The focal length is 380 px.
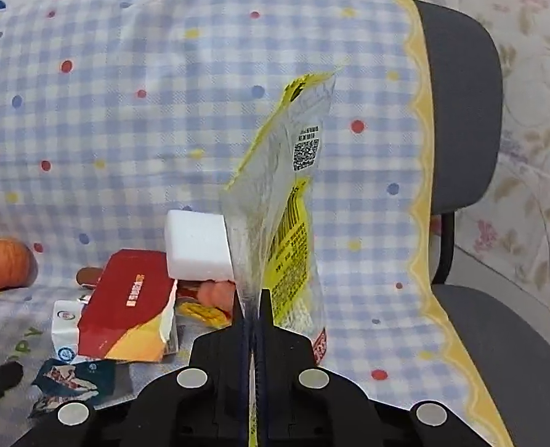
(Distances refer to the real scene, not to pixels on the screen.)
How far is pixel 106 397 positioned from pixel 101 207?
239 mm

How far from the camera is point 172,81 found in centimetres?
39.0

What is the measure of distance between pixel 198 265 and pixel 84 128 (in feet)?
0.663

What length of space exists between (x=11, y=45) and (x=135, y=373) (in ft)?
1.342

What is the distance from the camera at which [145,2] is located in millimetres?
360

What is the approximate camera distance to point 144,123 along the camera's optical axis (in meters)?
0.392

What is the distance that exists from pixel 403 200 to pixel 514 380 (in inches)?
9.75

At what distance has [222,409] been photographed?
0.244ft

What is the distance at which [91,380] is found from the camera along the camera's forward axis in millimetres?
247

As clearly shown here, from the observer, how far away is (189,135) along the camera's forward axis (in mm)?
406

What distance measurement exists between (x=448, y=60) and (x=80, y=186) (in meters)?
0.469

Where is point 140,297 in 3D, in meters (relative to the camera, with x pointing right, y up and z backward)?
(-0.119, -0.067, -0.319)

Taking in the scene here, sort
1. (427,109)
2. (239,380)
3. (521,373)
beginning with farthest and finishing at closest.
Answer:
(427,109) > (521,373) > (239,380)

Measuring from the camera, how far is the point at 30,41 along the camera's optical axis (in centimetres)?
35.0

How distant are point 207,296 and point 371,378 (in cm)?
16.6

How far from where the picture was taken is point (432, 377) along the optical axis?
1.021 feet

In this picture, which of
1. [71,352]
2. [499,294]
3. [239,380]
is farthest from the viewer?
[499,294]

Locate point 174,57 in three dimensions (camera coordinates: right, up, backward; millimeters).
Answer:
(-111, 186, -386)

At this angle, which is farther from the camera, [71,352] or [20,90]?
[20,90]

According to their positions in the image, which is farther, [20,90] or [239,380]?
[20,90]

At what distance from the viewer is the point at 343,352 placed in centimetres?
34.8

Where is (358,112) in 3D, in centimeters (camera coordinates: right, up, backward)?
(9.7, 12.6, -41.6)
